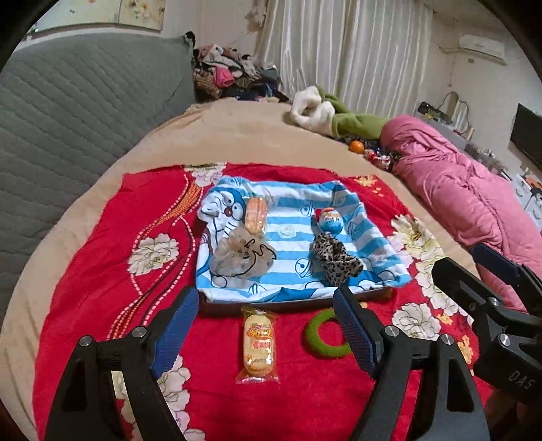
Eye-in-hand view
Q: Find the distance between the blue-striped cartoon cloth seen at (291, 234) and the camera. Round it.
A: about 15 inches
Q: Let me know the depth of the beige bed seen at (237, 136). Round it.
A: about 30 inches
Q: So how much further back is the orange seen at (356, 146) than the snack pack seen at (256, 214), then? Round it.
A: about 17 inches
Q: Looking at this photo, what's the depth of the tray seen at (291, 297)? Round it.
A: about 11 inches
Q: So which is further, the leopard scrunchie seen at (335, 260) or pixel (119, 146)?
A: pixel (119, 146)
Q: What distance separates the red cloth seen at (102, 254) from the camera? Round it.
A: about 11 inches
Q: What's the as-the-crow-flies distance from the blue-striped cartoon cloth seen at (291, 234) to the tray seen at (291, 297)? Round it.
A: about 6 inches
